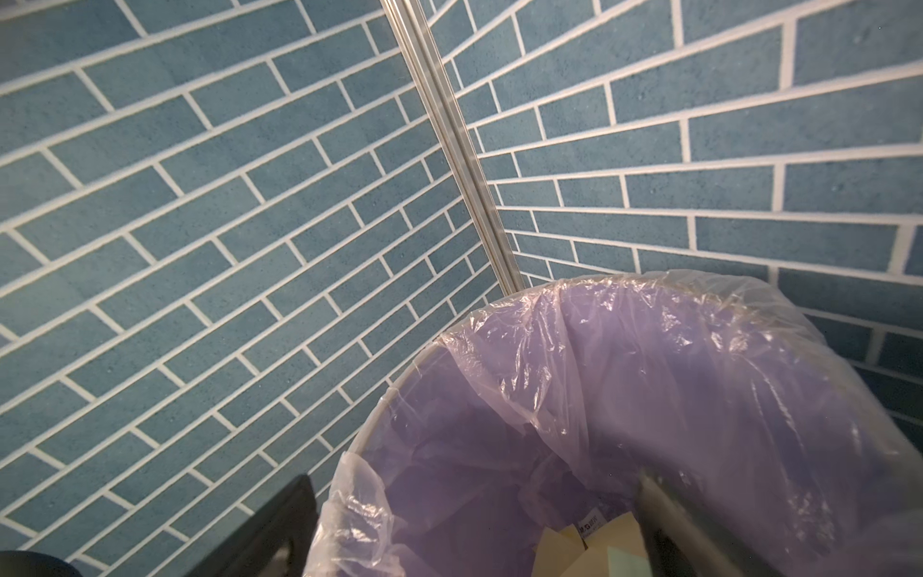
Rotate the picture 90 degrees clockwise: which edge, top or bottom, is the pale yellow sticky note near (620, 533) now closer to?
bottom

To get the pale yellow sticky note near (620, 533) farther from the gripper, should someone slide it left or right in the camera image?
right

